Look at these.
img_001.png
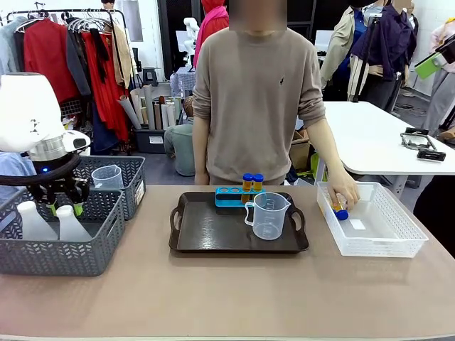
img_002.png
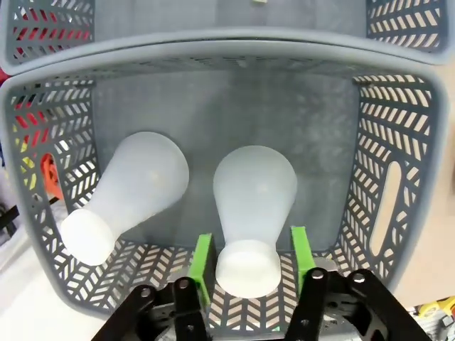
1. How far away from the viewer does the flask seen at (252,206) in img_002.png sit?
Looks like 0.182 meters.
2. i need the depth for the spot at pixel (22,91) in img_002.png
The depth is 0.146 meters.
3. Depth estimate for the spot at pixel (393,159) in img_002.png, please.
0.170 meters or so.
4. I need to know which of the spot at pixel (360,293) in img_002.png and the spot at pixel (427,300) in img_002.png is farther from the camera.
The spot at pixel (427,300) in img_002.png sits farther back.
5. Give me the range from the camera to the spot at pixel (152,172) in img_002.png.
It's 0.211 meters away.
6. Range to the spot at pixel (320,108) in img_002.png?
0.233 meters from the camera.
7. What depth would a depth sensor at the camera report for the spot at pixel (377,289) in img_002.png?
0.084 meters from the camera.
